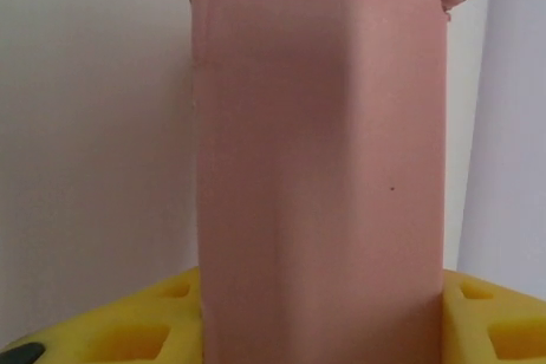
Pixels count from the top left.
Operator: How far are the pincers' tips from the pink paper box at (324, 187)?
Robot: roughly 35mm
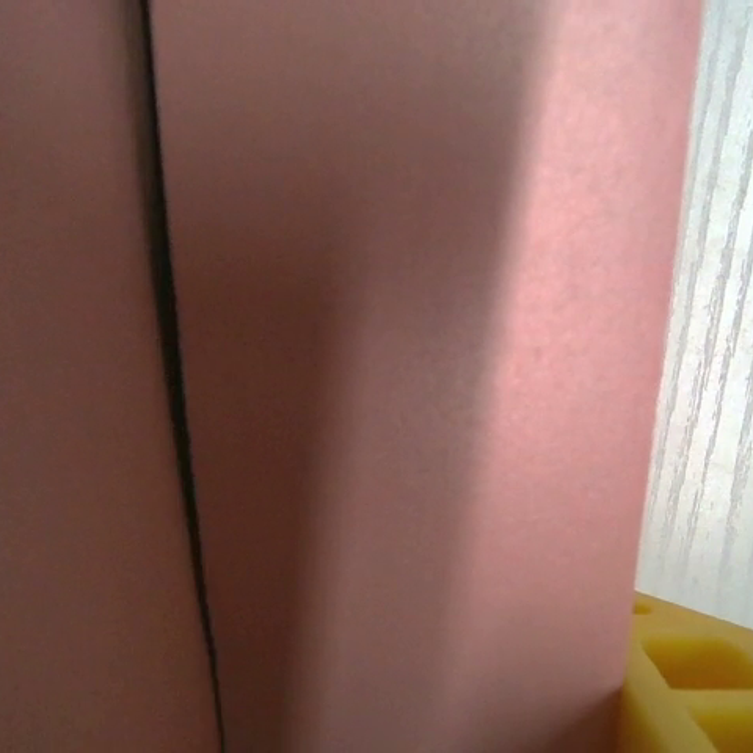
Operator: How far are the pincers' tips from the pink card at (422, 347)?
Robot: roughly 53mm
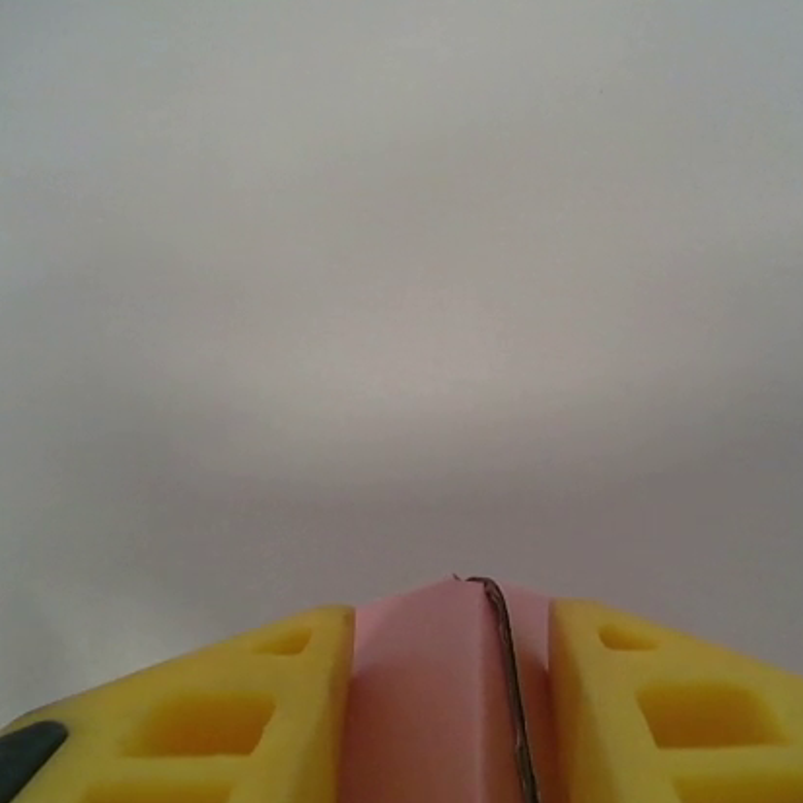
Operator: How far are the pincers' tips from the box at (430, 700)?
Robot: roughly 9mm
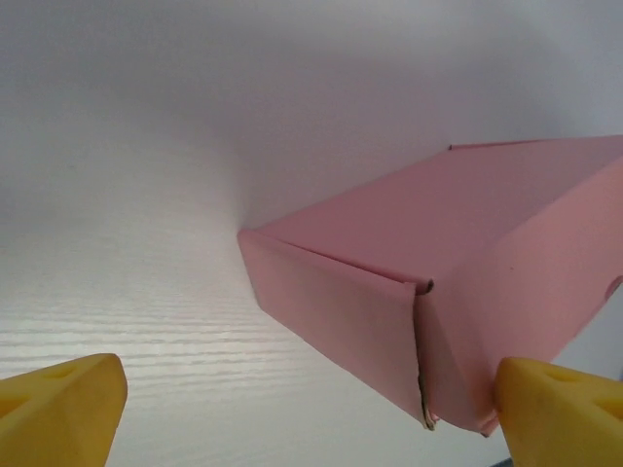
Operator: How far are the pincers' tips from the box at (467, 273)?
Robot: roughly 44mm
